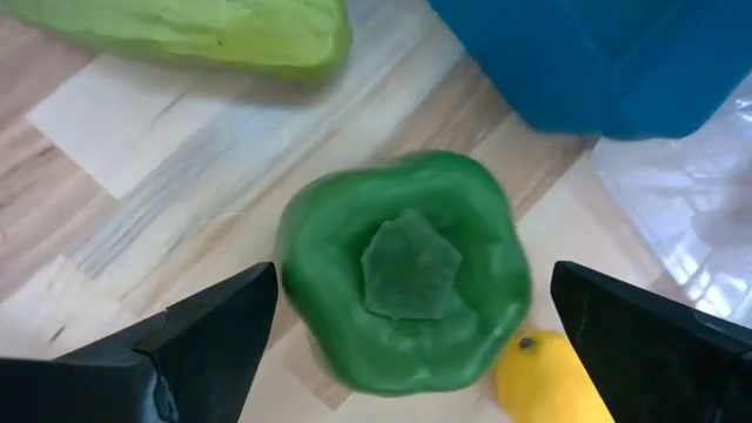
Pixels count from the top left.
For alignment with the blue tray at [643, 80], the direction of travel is right.
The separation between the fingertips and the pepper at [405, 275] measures 2 cm.
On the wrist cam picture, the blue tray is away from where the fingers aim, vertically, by 5 cm up.
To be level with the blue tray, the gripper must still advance 10 cm.
